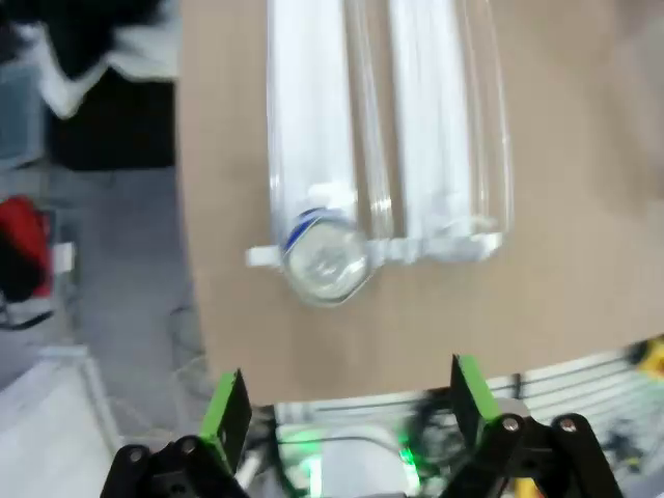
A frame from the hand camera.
Which one is more distant from the lens: the dispenser rails @ (436, 134) or the surface at (118, 82)? Tell me briefly.
=> Looks like the surface at (118, 82).
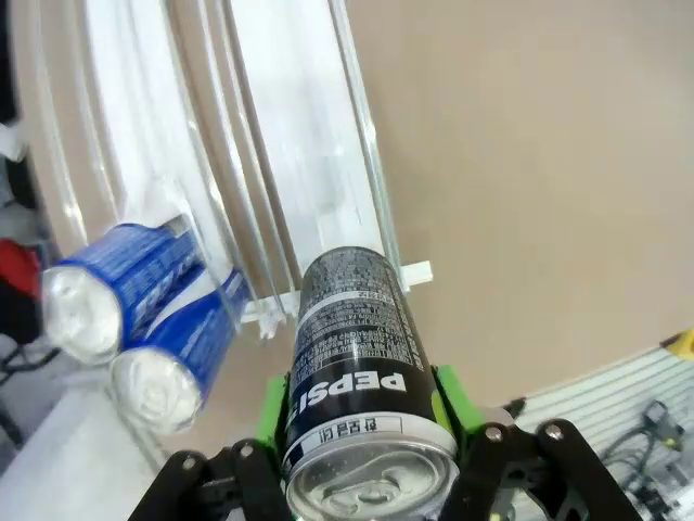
Which one is more distant from the lens: the surface at (472, 229) or the black Pepsi can @ (352, 347)? Tell me briefly.
=> Looks like the surface at (472, 229).
